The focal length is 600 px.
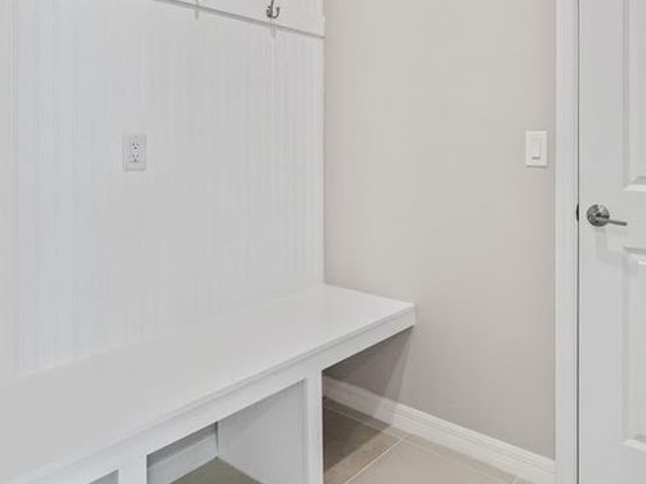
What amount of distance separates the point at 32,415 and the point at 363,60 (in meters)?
1.59

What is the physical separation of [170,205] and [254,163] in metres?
0.37

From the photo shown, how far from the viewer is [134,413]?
1.50 metres

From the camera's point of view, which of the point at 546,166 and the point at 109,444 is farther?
the point at 546,166

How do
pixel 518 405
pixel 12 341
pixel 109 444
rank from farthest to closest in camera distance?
pixel 518 405 > pixel 12 341 > pixel 109 444

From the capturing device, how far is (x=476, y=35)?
1950 mm

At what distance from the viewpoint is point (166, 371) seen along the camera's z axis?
1.74 m

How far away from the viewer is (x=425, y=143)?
216cm

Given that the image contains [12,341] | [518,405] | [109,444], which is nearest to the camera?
[109,444]

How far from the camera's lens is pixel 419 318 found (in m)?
2.28

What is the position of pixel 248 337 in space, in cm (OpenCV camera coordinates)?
(-23, 29, 197)

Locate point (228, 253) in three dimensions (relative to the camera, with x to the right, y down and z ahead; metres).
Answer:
(-0.32, 0.03, 2.19)

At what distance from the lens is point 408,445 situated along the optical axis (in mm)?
2272

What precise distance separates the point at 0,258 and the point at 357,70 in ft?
4.54

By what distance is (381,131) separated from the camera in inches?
90.3

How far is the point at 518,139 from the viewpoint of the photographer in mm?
1900

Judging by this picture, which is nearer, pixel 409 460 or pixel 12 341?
pixel 12 341

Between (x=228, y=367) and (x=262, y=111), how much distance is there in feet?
3.14

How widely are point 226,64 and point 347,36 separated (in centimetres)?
55

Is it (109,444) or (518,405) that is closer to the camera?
(109,444)

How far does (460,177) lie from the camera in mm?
2073

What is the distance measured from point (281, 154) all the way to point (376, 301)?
67 cm

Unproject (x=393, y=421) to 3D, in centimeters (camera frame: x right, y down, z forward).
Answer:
(29, 69, 241)
